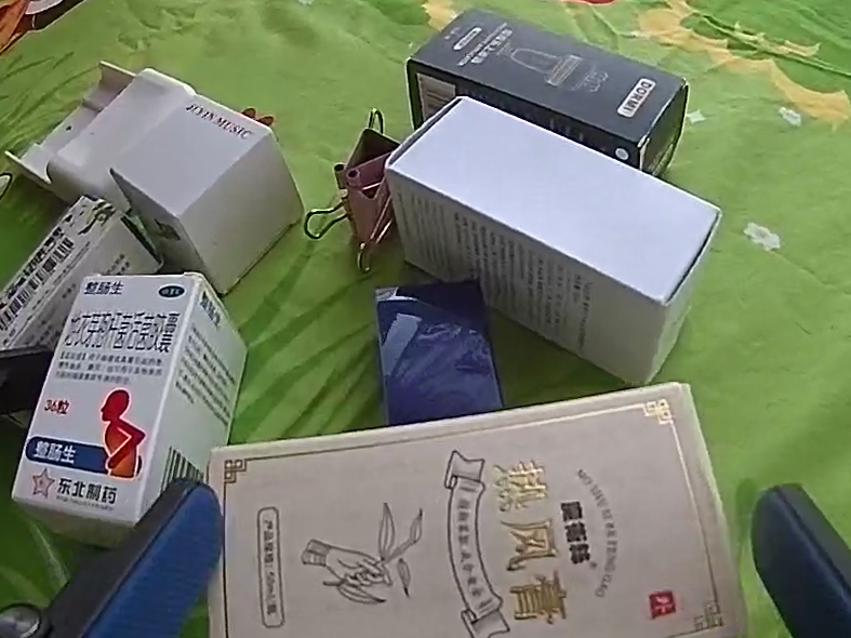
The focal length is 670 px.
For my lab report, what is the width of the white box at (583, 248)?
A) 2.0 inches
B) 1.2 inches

A) 2.0 inches

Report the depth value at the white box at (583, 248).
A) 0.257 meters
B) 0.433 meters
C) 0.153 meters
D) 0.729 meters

C) 0.153 meters

